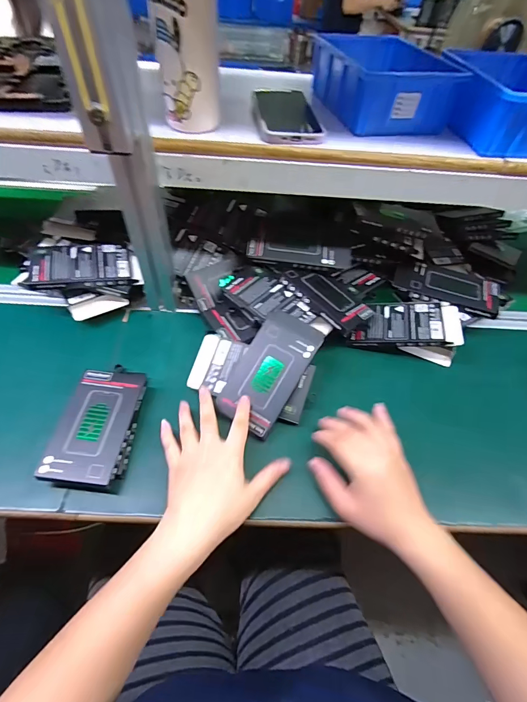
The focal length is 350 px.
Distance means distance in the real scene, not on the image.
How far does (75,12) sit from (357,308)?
41.1 centimetres

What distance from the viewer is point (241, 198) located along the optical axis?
54.6 cm

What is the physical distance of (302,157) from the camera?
40.0cm

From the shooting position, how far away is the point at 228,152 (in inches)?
15.77

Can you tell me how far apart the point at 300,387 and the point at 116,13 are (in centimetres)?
39.0

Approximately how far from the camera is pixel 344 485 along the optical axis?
0.37 metres

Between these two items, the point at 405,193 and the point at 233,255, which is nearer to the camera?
the point at 233,255

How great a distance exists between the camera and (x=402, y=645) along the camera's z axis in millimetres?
861

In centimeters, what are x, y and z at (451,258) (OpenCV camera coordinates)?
(31.6, -15.6, 58.5)

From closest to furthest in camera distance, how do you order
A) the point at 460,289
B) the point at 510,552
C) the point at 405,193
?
the point at 460,289
the point at 510,552
the point at 405,193

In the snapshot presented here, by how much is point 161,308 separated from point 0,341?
0.950 feet

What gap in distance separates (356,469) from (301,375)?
12.9 centimetres

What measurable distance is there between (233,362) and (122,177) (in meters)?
0.25

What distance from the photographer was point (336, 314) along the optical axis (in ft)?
1.56

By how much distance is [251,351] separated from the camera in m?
0.45

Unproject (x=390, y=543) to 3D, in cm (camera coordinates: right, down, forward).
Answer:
(12.6, 19.1, 34.5)

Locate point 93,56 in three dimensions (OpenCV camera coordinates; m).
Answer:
(-0.132, -0.229, 0.270)

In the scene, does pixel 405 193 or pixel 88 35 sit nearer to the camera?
pixel 88 35

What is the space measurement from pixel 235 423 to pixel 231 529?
109 mm

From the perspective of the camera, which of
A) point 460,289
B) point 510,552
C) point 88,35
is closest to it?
point 88,35

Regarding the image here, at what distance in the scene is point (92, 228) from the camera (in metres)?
0.56

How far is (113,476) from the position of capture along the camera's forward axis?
0.37 meters

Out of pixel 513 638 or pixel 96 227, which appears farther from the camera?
pixel 96 227
